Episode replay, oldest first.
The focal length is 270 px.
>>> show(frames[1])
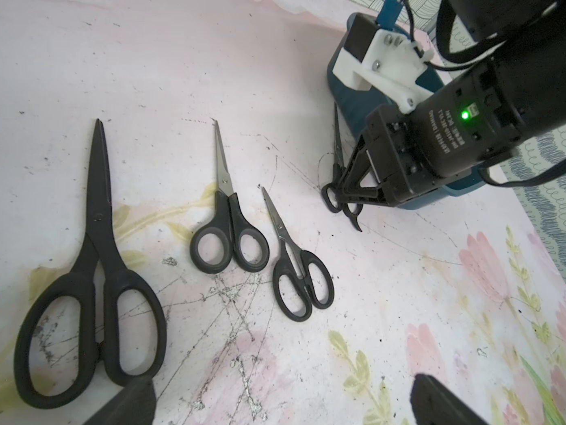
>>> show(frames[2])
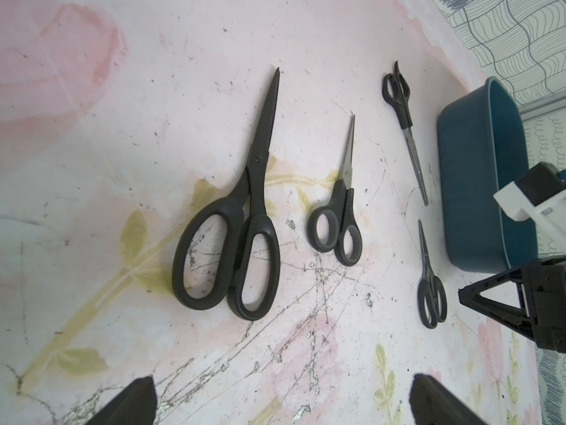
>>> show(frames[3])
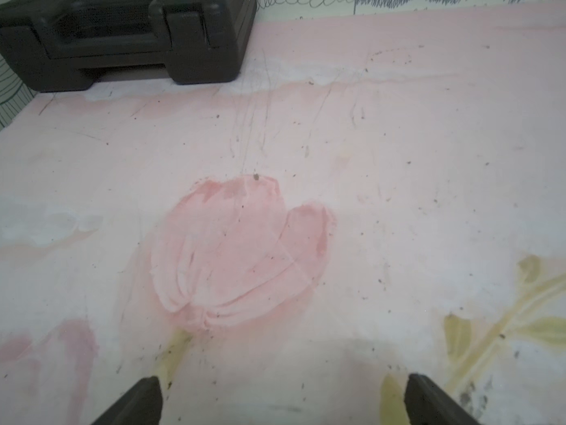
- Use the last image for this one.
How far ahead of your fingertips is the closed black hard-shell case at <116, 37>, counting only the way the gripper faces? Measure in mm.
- About 242 millimeters
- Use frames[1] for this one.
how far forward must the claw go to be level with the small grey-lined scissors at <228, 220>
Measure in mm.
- About 141 millimeters
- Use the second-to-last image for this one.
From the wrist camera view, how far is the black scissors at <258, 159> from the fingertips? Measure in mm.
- About 138 millimeters
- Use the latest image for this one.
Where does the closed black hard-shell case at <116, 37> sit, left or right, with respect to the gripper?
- Left
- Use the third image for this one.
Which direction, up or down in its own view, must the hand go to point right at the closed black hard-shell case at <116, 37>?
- Up
